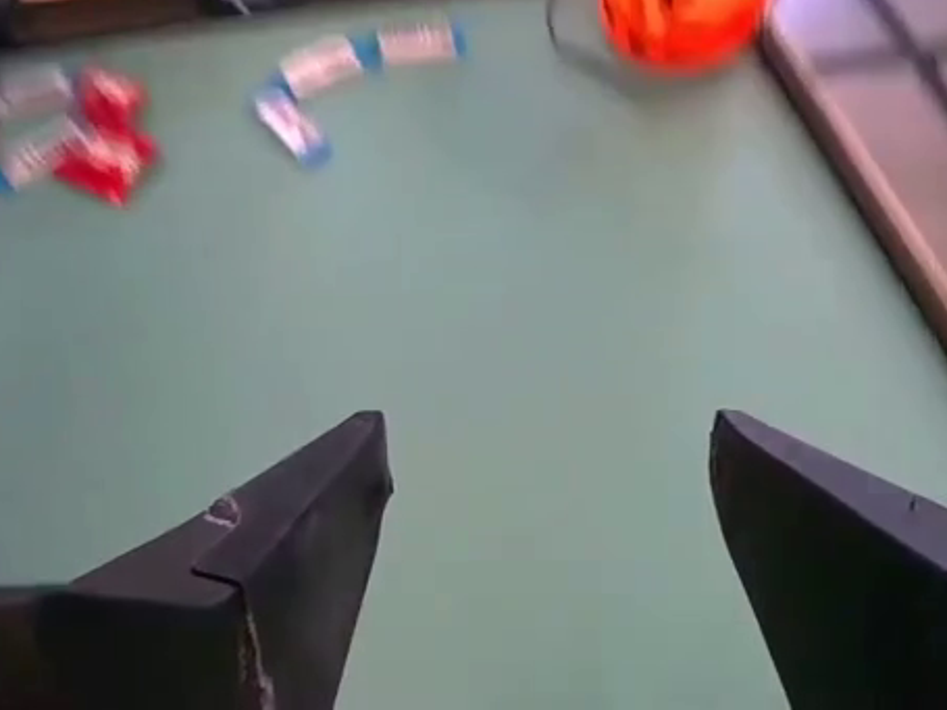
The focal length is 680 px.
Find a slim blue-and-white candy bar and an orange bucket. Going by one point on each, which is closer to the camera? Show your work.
Slim blue-and-white candy bar: pixel (429, 42), depth ≈ 66.8 cm
Orange bucket: pixel (679, 5), depth ≈ 57.6 cm
Compare the depths: 57.6 < 66.8
Closer to the camera: orange bucket
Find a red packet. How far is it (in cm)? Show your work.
Location: (111, 92)
Edges: (96, 123), (119, 76)
Apparent size = √((119 - 96)² + (123 - 76)²) = 52 px
True size ≈ 5.0 cm
Depth = focal length · true size / apparent size = 680 · 5.0 / 52 = 65.4 cm
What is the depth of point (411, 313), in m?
0.53
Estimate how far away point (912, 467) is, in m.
0.48
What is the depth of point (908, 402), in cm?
50.5
